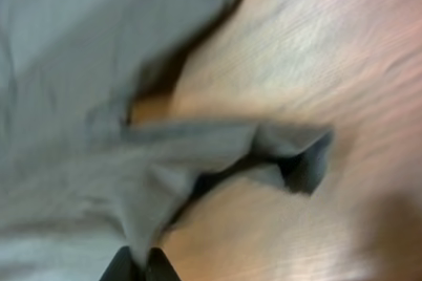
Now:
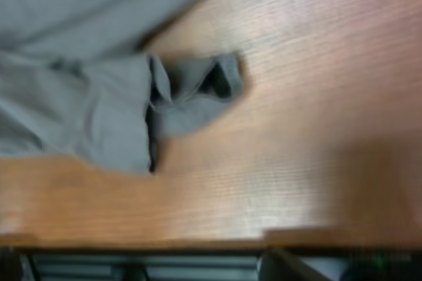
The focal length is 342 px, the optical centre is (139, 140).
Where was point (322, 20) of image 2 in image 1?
[296, 97]
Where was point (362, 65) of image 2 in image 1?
[341, 129]
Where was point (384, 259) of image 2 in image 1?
out of view
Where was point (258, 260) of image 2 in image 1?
out of view
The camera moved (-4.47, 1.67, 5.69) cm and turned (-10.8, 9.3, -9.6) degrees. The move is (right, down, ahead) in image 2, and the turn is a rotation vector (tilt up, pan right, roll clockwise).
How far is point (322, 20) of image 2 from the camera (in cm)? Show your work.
In image 1: (296, 97)
Lens distortion: small
Without the rotation = (296, 97) rotated by (10.8, -9.3, 9.6) degrees = (247, 56)
Parallax in x = 247 - 322 = -75 px
Pixels from centre = 247 - 139 = 108 px
Depth = (focal length * move right - pixels from centre * move ahead) / parallax = (342 * (-4.47) - 108 * 5.69) / (-75) = (-1528.74 - 614.52) / (-75) = -2143.26 / (-75) = 28.6 cm
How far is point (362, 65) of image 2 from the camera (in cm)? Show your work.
In image 1: (341, 129)
Lens distortion: small
Without the rotation = (341, 129) rotated by (10.8, -9.3, 9.6) degrees = (279, 95)
Parallax in x = 279 - 362 = -83 px
Pixels from centre = 279 - 139 = 140 px
Depth = (focal length * move right - pixels from centre * move ahead) / parallax = (342 * (-4.47) - 140 * 5.69) / (-83) = (-1528.74 - 796.6) / (-83) = -2325.34 / (-83) = 28.0 cm
